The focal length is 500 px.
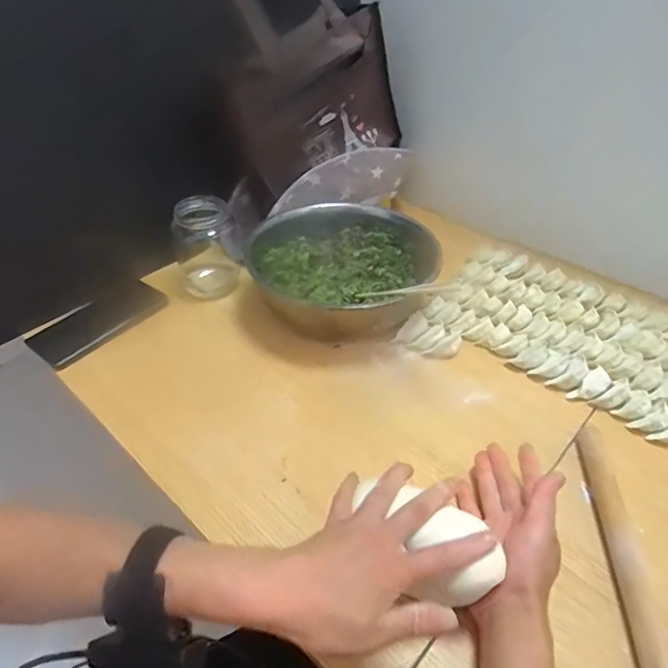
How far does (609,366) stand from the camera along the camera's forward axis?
577mm

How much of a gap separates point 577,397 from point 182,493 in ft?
1.403

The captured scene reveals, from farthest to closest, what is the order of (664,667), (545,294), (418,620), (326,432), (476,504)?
(545,294) → (326,432) → (476,504) → (664,667) → (418,620)

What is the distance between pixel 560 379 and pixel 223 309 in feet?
1.396

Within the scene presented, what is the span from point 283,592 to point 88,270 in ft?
2.516

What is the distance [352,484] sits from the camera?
41.1cm

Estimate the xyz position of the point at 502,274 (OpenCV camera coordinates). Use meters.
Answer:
(0.244, -0.086, 0.724)

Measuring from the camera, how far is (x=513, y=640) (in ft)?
1.083

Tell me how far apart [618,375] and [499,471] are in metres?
0.222

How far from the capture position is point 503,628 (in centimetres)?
33.6

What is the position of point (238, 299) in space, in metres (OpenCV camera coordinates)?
(-0.129, -0.047, 0.676)

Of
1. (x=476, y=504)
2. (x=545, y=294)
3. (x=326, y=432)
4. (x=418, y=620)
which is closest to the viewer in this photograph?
(x=418, y=620)

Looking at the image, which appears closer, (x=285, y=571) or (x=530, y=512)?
(x=285, y=571)

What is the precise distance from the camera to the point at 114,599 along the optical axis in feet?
0.995

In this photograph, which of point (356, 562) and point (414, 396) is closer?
point (356, 562)

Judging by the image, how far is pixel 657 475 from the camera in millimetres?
479

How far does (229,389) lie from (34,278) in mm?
504

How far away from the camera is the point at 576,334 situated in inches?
24.13

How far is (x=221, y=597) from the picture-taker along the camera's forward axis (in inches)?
11.83

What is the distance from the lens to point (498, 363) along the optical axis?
1.962 ft

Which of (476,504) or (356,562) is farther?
(476,504)

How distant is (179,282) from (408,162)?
1.286 feet

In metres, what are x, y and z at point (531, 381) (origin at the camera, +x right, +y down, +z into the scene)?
(0.228, 0.055, 0.575)
